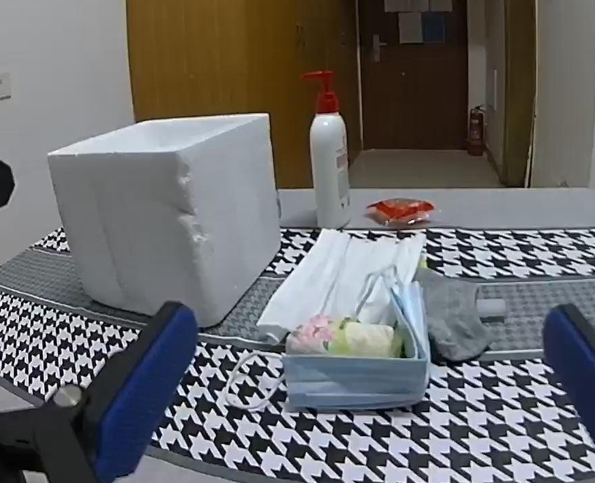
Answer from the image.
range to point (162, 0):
1.5 metres
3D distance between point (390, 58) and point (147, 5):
2.7 metres
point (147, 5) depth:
1.5 metres
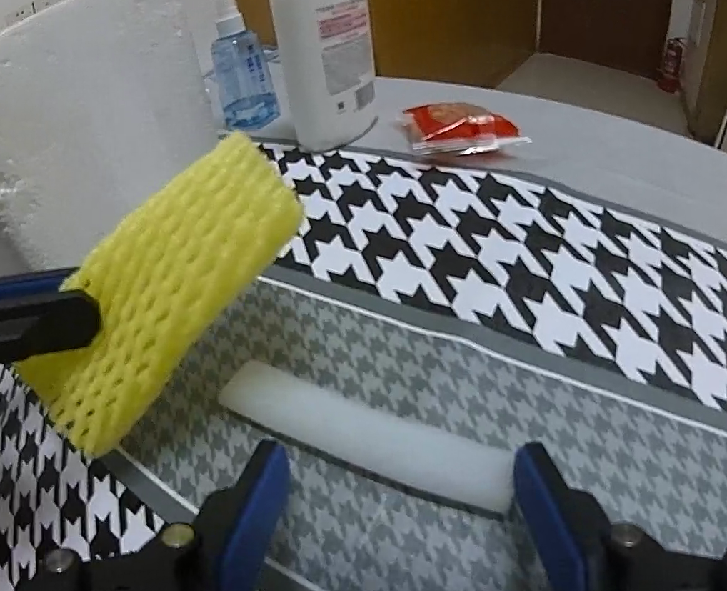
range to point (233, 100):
0.3 metres
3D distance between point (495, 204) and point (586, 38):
3.6 metres
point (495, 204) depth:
0.2 metres
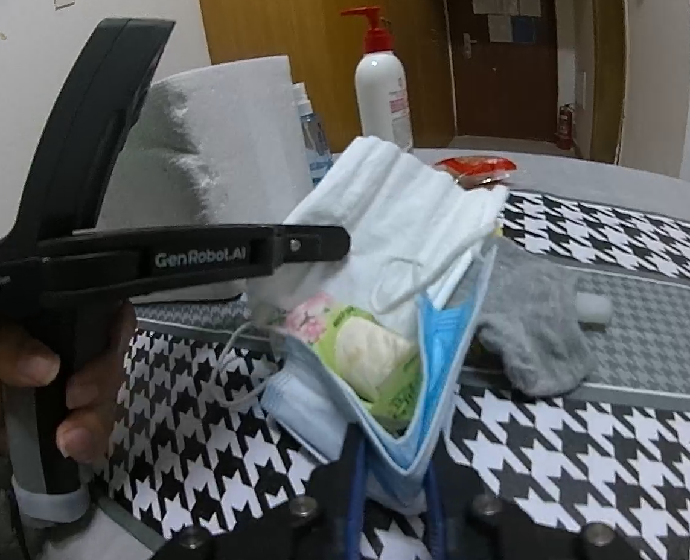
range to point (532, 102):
3.0 metres
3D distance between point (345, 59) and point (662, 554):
1.7 metres
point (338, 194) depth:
0.2 metres
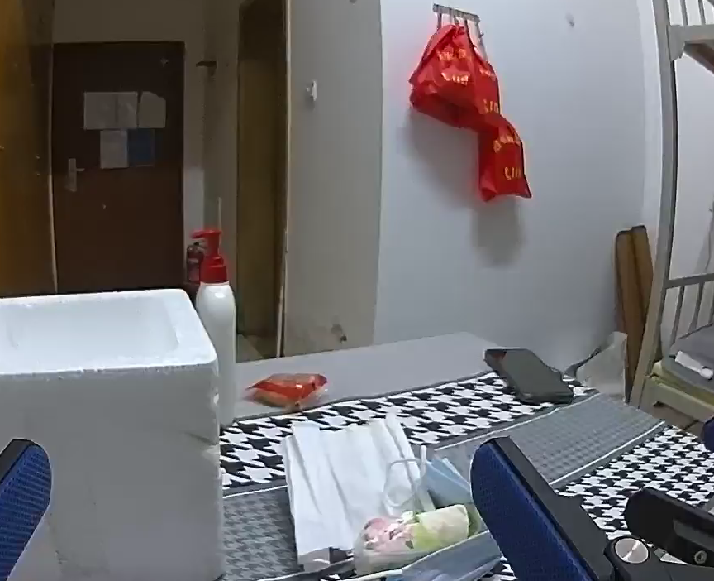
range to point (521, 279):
1.9 metres
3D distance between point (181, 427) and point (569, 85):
2.1 metres
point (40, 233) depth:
2.8 metres
